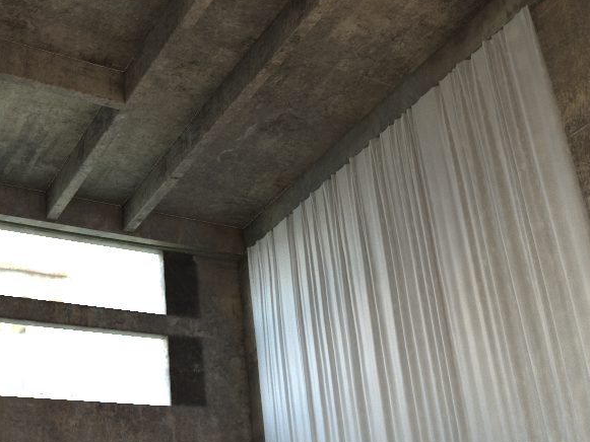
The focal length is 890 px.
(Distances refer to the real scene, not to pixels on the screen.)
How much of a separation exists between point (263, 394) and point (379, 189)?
15.1 feet

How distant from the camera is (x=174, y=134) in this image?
15024 millimetres

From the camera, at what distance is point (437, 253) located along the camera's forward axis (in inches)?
496

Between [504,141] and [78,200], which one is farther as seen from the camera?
[78,200]

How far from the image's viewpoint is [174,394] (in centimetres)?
1606

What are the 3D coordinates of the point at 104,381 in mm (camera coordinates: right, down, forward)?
(-9050, 7627, 41989)

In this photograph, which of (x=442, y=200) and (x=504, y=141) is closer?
(x=504, y=141)

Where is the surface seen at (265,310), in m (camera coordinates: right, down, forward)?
(-0.55, 1.68, 16.56)

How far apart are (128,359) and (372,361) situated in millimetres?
31114

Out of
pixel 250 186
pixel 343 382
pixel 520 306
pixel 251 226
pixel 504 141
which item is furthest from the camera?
pixel 251 226

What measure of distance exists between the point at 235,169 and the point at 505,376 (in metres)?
6.96

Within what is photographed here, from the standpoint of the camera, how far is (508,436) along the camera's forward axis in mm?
10793

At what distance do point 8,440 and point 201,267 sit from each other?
17.0 feet

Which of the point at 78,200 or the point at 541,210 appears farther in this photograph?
the point at 78,200

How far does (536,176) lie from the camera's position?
11.3 meters

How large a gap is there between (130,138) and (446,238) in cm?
565

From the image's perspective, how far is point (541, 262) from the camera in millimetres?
10827

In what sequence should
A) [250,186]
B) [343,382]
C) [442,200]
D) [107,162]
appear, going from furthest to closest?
[250,186] > [107,162] > [343,382] > [442,200]

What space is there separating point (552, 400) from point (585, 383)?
498mm

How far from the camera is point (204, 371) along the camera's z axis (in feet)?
54.5

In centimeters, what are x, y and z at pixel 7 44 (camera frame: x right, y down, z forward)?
(-390, -238, 1263)

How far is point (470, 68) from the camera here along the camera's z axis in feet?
41.9

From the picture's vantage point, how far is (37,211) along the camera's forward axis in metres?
16.0
